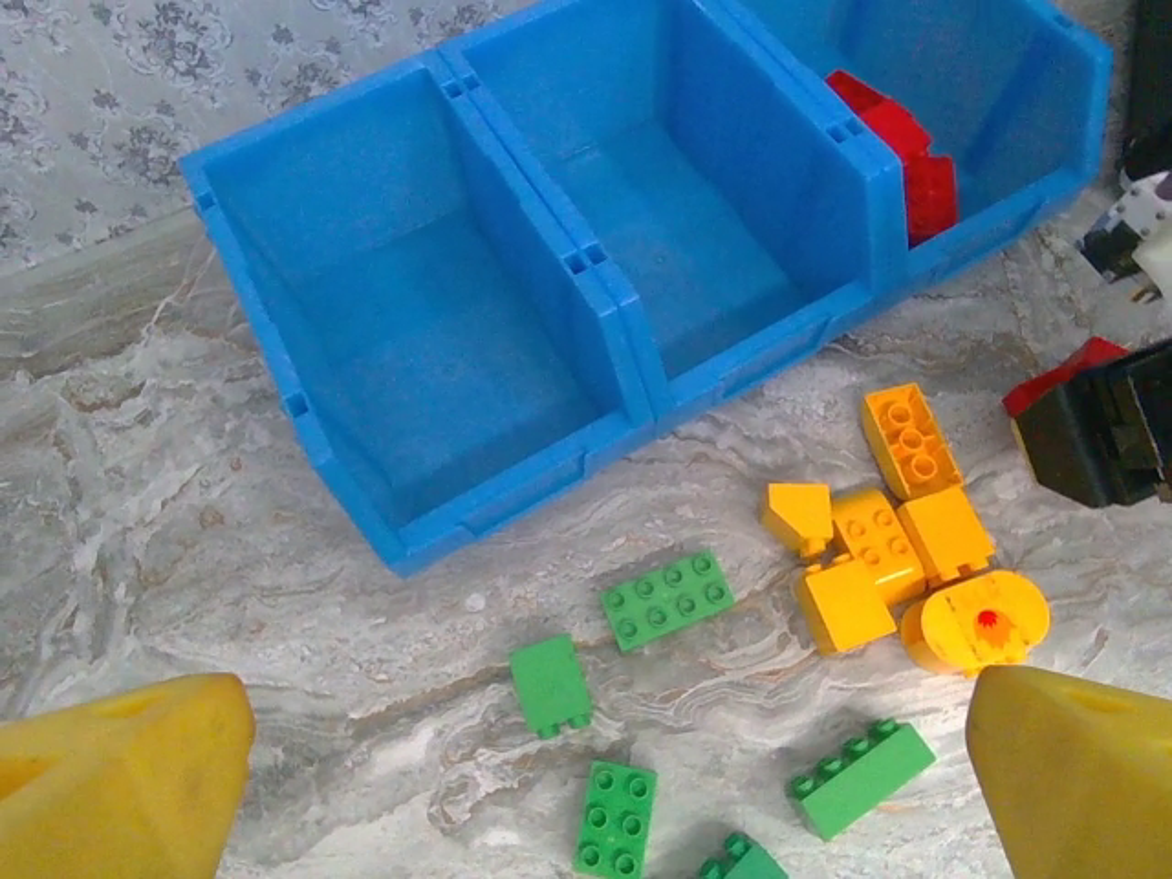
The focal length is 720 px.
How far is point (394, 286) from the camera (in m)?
0.47
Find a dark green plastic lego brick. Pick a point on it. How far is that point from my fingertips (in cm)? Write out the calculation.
Where the fingertips would meet: pixel (605, 711), depth ~ 9.3 cm
Dark green plastic lego brick: pixel (848, 782), depth ~ 32.1 cm
Ahead = object depth - fingertip depth = 32.1 - 9.3 = 22.8 cm
Right of the fingertips ~ 11.3 cm
Down from the fingertips ~ 11.9 cm
Straight-line distance = sqrt(ahead**2 + right**2 + down**2) = sqrt(22.8**2 + 11.3**2 + 11.9**2) = 28.1 cm
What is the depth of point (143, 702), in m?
0.08
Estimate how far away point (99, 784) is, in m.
0.07
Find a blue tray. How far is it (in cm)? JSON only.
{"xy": [552, 237], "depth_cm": 34.5}
